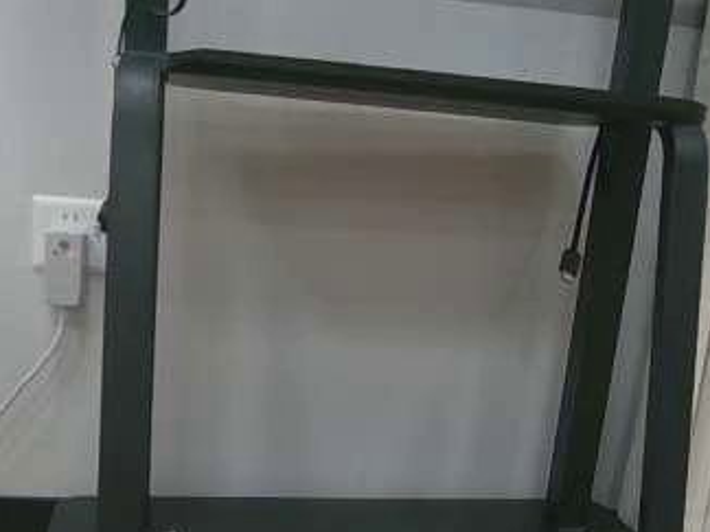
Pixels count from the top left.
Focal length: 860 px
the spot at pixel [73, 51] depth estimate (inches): 37.4
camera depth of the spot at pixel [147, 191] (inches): 28.5
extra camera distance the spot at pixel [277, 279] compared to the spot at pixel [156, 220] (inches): 11.5
